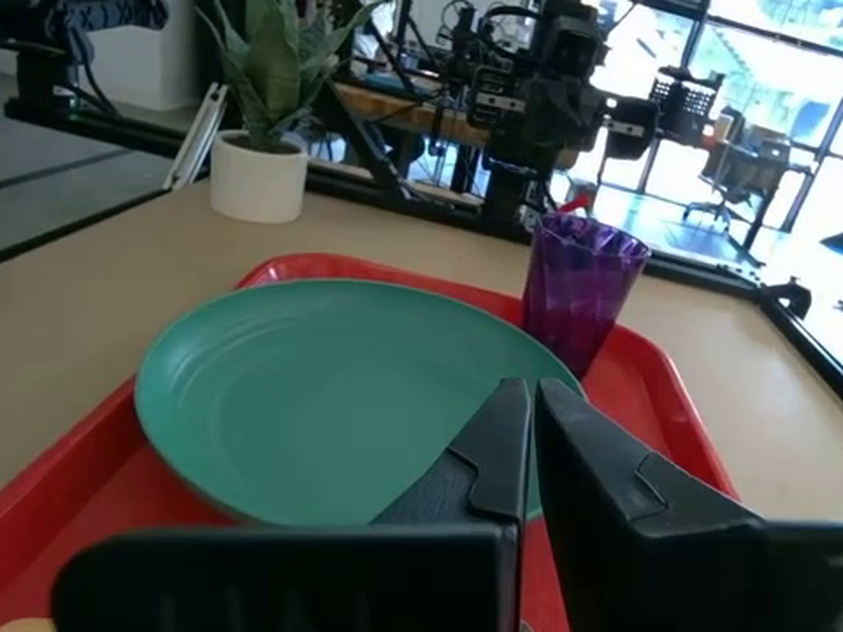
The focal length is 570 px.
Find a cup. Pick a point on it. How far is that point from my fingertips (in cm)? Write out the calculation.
Where the fingertips would meet: pixel (542, 412), depth ≈ 10.9 cm
Cup: pixel (587, 255), depth ≈ 41.3 cm
Ahead = object depth − fingertip depth = 41.3 − 10.9 = 30.4 cm
Right of the fingertips ≈ 6.2 cm
Down from the fingertips ≈ -6.2 cm
Distance = √(ahead² + right² + down²) = √(30.4² + 6.2² + (-6.2)²) = 31.6 cm
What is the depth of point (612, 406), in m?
0.436
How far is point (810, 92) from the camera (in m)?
4.088
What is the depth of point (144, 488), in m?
0.274
